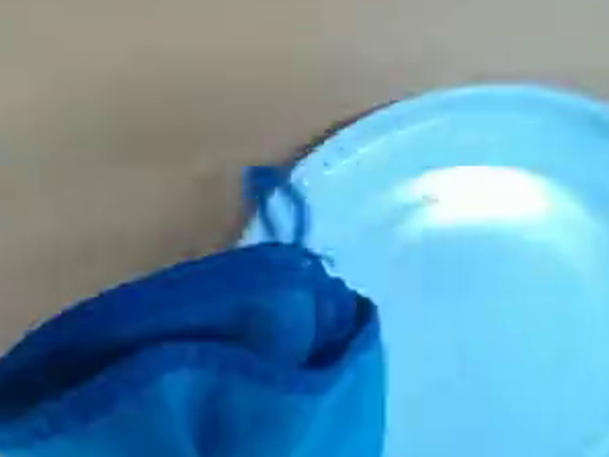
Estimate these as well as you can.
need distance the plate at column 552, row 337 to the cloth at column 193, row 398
Somewhere around 22.3 centimeters.
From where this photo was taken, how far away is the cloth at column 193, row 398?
About 12.7 centimeters from the camera.
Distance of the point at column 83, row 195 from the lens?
I'd say 31.8 centimeters.
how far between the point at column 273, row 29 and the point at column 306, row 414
roughly 20.7 centimeters
